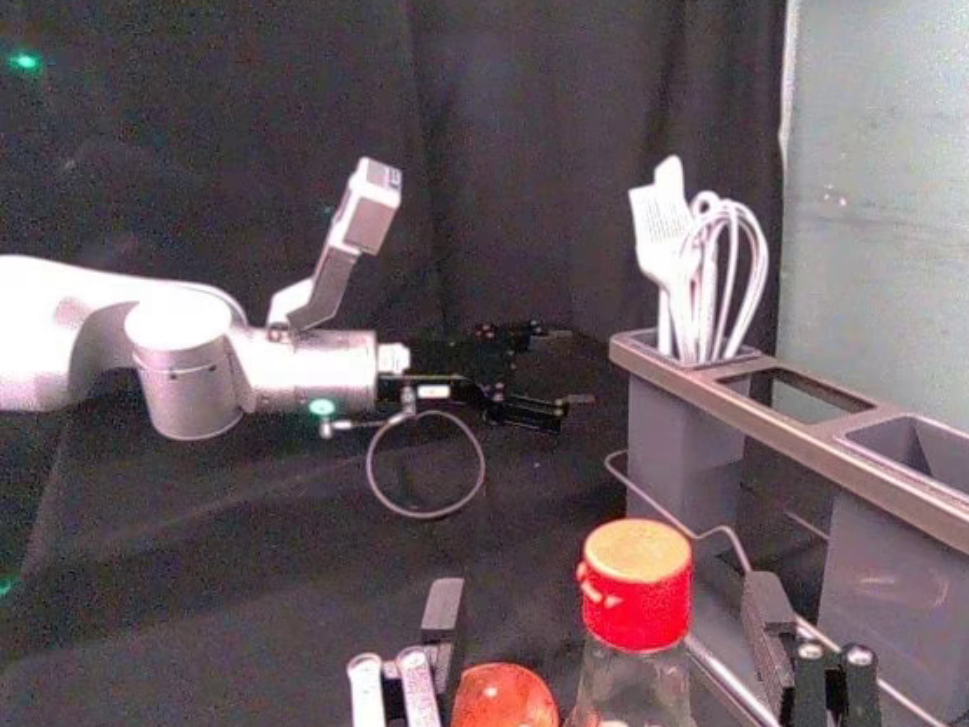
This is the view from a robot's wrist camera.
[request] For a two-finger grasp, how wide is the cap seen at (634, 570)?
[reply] Roughly 0.029 m
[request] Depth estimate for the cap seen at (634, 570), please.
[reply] Roughly 0.176 m
